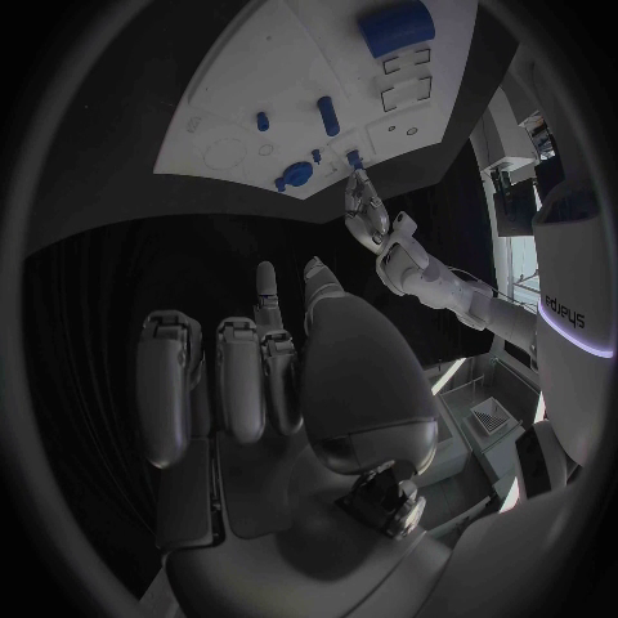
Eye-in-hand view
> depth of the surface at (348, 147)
about 0.254 metres
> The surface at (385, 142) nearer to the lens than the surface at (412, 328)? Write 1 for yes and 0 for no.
1
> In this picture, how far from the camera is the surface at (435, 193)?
about 0.981 metres
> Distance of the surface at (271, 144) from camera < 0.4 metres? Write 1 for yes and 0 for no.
1
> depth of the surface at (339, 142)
about 0.235 metres
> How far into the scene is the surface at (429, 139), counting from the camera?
about 0.239 metres
